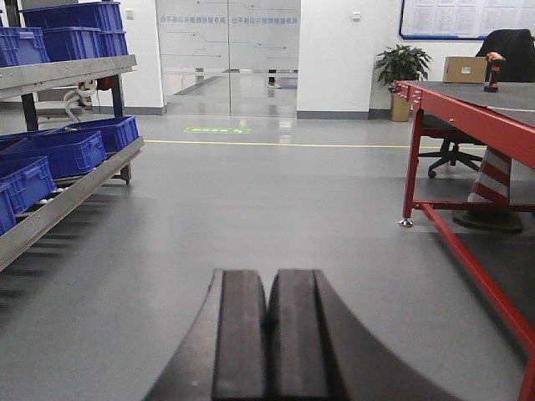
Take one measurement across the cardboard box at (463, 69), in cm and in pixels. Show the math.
Actual size ≈ 24.9 cm
Opposite edges: (444, 69), (485, 70)
Size in pixels = √((485 - 444)² + (70 - 69)²) = 41 px
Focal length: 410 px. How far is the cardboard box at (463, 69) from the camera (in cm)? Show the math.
Distance from the camera = focal length × actual size / size in pixels = 410 × 24.9 / 41 = 249.0 cm
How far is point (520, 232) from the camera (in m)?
2.31
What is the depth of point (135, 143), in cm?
277.3
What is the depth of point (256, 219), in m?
2.47
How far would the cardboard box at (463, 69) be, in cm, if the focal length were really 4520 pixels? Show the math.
Distance from the camera = focal length × actual size / size in pixels = 4520 × 24.9 / 41 = 2745.1 cm
